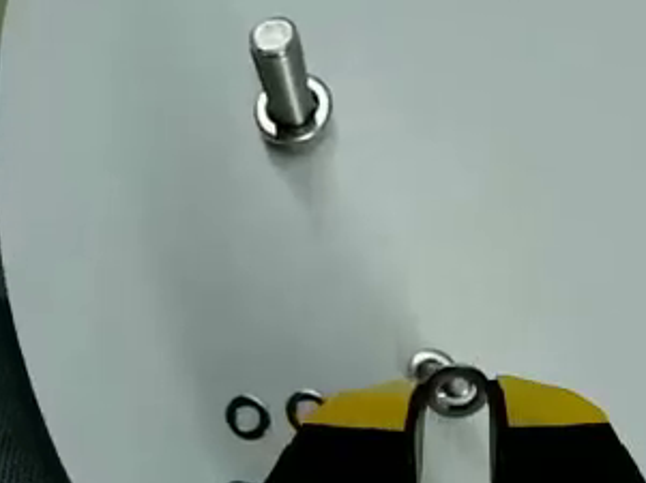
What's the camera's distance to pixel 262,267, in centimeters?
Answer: 19.9 cm
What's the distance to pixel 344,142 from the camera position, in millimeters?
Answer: 210 mm
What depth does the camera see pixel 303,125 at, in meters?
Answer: 0.197 m
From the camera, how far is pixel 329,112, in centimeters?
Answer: 19.7 cm
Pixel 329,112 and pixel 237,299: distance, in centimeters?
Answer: 9.2 cm
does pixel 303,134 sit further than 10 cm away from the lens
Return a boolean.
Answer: True
